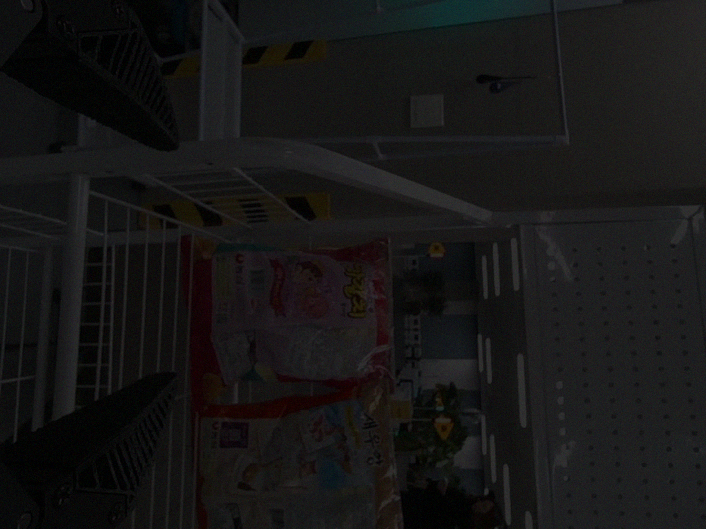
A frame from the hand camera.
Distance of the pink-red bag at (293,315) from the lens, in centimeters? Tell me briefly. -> Around 43.3cm.
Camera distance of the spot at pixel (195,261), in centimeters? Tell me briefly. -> Somewhere near 43.9cm.
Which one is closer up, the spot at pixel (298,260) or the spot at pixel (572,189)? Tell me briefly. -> The spot at pixel (298,260) is the nearer one.
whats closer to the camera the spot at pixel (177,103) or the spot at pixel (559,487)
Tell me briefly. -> It looks like the spot at pixel (559,487) is nearer.
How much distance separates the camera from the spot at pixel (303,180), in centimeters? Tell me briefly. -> Depth: 161.6cm.
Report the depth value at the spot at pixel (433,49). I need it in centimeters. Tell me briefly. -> Around 157.9cm.
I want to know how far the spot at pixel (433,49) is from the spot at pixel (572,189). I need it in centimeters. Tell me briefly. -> About 70.7cm.
